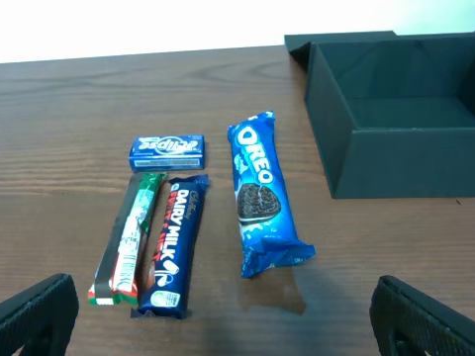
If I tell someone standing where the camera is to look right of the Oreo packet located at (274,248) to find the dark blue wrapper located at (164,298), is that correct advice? no
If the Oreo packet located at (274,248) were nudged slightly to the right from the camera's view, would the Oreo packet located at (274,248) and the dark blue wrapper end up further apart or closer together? further apart
